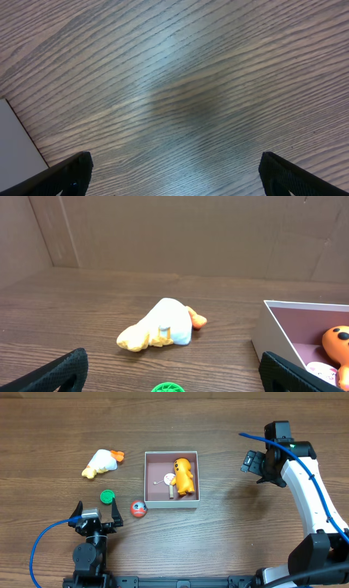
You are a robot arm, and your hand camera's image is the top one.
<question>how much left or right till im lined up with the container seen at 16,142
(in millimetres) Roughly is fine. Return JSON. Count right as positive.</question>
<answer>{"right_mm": -198}</answer>
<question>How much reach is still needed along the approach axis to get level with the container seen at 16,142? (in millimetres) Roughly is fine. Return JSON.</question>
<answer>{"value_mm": 104}</answer>
